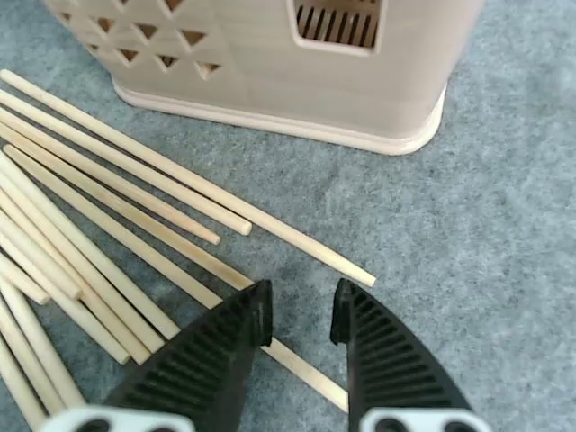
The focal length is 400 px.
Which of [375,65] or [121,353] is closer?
[375,65]

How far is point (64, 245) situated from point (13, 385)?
5.3 centimetres

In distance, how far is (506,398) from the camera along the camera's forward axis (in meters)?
0.134

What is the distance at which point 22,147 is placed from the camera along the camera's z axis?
174mm

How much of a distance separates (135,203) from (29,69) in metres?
0.090

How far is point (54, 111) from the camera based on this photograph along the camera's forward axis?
0.182 m

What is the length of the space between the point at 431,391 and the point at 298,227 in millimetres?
84

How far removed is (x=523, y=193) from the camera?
15.4 cm

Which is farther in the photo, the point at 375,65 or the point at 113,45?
the point at 113,45

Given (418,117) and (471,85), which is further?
(471,85)

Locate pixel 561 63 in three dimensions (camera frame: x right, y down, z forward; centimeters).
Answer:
(10.8, -6.3, 16.8)

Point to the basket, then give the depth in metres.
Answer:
[244,64], 0.133 metres

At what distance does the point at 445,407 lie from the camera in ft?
0.265

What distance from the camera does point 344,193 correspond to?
160 millimetres

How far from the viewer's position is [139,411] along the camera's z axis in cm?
7.5

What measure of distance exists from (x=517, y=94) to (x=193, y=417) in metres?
0.165

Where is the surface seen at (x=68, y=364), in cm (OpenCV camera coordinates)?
(-8.5, 5.5, 15.1)

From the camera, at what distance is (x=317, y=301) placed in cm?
14.9
